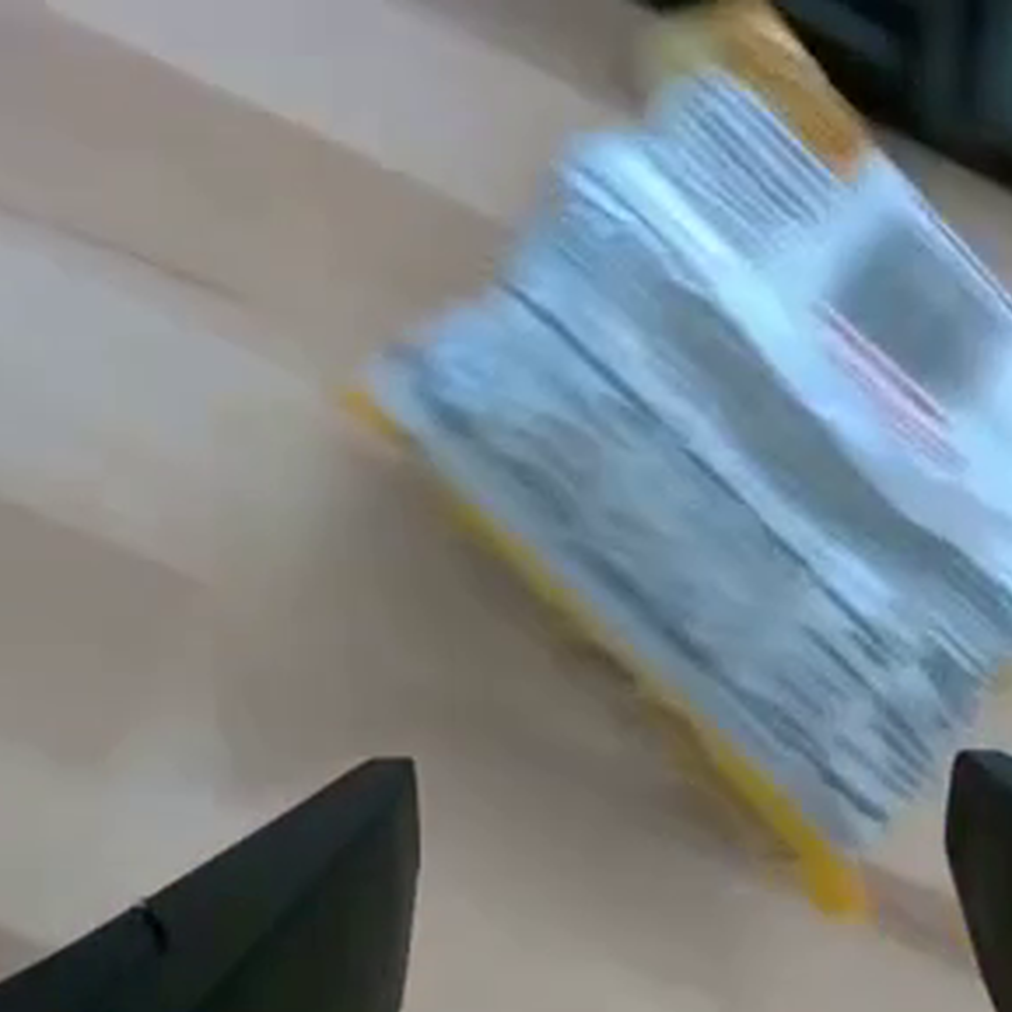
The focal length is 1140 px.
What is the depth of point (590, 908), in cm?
22.7
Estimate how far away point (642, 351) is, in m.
0.182
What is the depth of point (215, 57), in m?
0.215
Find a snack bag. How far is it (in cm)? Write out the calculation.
Pixel: (751, 418)
Endpoints: (551, 192), (995, 678)
Apparent size = √((995 - 551)² + (678 - 192)²) = 658 px
Real size ≈ 10.7 cm
Distance = focal length · real size / apparent size = 1140 · 10.7 / 658 = 18.5 cm
